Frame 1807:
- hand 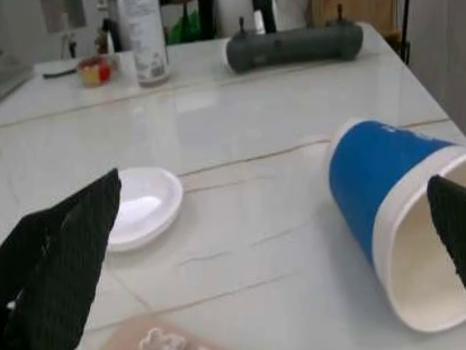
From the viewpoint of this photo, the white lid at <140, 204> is 34 cm away.
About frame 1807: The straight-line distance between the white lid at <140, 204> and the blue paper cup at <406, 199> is 23 cm.
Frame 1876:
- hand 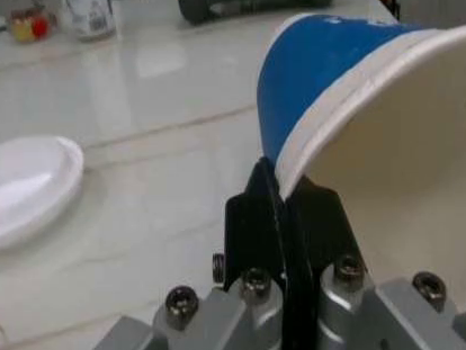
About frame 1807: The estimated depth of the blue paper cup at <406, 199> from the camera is 21 cm.
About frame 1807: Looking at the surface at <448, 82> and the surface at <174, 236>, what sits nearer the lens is the surface at <174, 236>.
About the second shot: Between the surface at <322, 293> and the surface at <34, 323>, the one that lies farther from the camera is the surface at <34, 323>.
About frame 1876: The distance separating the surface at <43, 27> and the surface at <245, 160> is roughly 45 cm.
